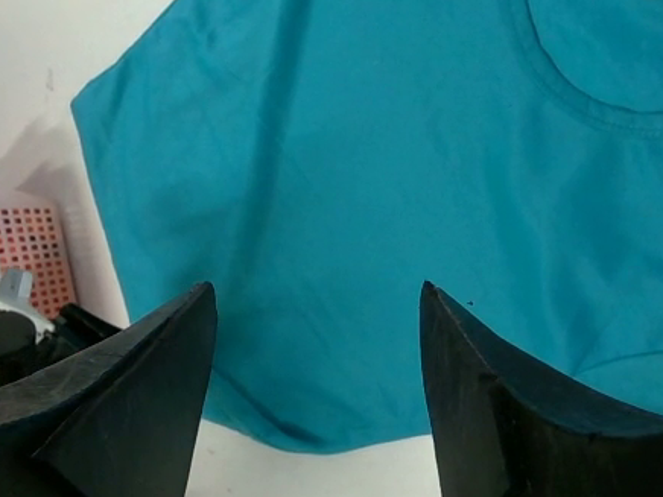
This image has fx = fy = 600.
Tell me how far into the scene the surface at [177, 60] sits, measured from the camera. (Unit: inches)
21.7 inches
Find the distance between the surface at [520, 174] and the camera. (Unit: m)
0.368 metres
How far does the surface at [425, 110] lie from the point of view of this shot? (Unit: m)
0.404 metres
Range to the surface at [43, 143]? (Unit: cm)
72.9 centimetres
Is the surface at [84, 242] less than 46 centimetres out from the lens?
No
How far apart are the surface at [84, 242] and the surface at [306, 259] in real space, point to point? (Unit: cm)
34.2 centimetres
